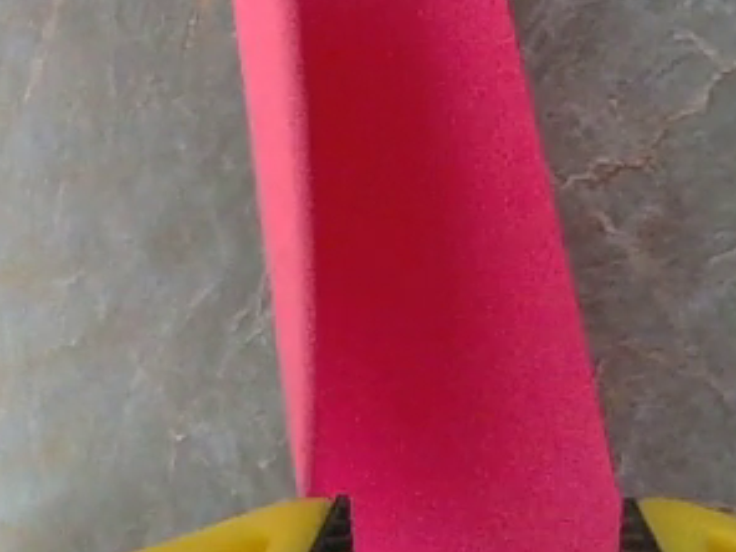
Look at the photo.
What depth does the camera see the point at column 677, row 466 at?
It's roughly 146mm from the lens.
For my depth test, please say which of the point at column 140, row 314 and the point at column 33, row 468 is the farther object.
The point at column 33, row 468 is further away.
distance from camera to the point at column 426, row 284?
Somewhere near 191mm.
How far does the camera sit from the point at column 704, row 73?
Somewhere near 128mm.
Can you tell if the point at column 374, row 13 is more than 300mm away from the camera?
no
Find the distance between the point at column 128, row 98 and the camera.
Roughly 315mm.
